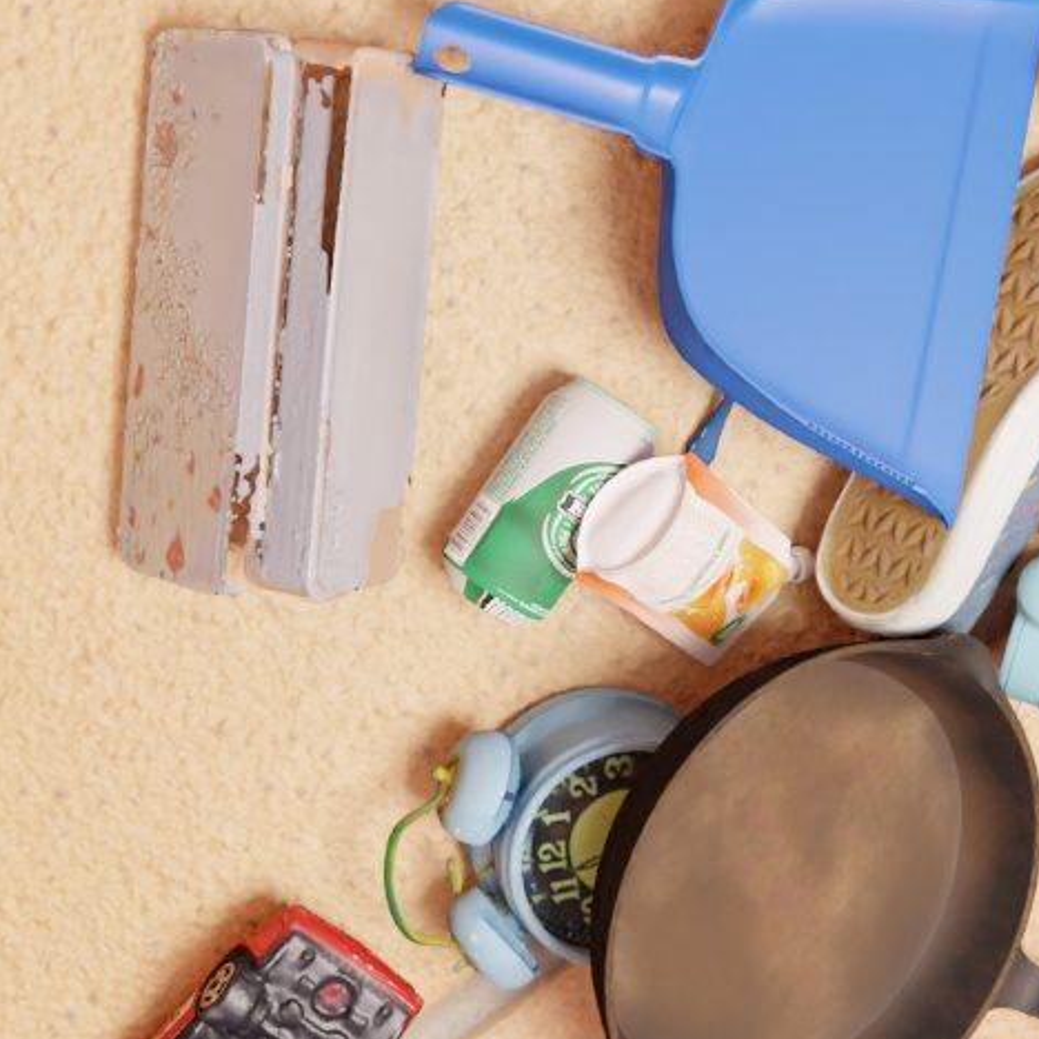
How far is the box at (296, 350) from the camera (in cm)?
79.9
